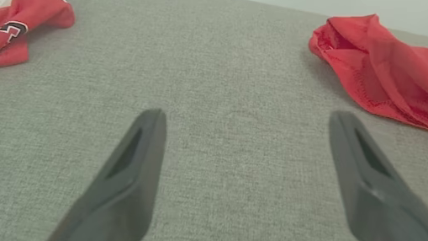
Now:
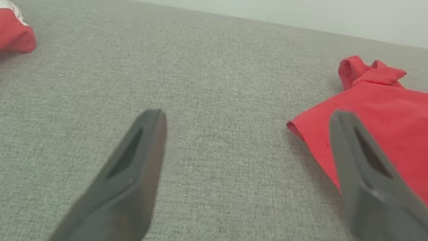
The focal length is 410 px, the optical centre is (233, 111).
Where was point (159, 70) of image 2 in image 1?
[191, 49]
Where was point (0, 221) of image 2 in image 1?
[43, 179]
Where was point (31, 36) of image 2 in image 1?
[70, 12]
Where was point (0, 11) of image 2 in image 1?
out of view
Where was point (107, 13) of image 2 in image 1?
out of view
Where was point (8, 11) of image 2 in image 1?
out of view
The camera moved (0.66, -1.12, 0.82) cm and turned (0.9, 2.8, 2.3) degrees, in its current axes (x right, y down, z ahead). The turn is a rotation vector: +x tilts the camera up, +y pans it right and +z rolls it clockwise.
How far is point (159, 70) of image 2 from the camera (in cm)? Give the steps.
In image 1: (191, 49)
Lens distortion: small
Without the rotation = (191, 49) rotated by (-0.9, -2.8, -2.3) degrees = (168, 57)
Disparity in y = 57 - 70 = -13 px
Pixels from centre = 57 - 111 = -54 px
Depth = (focal length × move down - pixels from centre × move ahead) / disparity = (410 × (-1.12) - (-54) × 0.82) / (-13) = (-459.2 - (-44.28)) / (-13) = -414.92 / (-13) = 31.9 cm
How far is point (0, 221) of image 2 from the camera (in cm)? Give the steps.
In image 1: (43, 179)
Lens distortion: too large to triangulate
Estimated depth ≈ 20.2 cm
